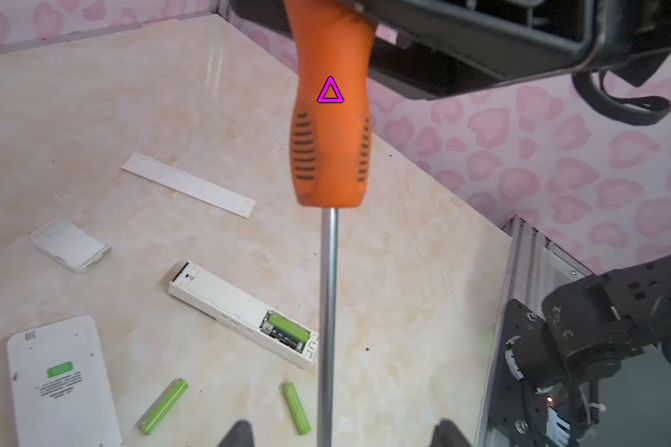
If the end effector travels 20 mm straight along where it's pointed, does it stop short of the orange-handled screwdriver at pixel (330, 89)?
yep
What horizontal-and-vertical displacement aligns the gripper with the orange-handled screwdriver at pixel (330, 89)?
left: 2 mm and up: 80 mm
